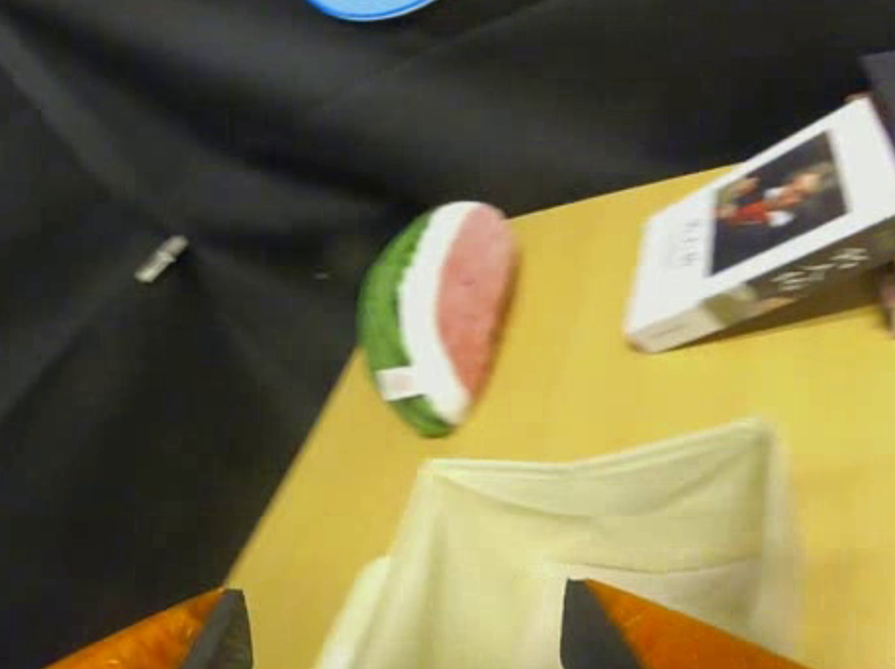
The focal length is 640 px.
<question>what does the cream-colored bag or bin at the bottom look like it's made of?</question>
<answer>fabric</answer>
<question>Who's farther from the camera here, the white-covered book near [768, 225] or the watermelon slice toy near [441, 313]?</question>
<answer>watermelon slice toy</answer>
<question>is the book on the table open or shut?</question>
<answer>shut</answer>
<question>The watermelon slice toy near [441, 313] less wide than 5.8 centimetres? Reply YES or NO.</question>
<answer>NO</answer>
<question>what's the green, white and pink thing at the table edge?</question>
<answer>It looks like a plush watermelon slice.</answer>
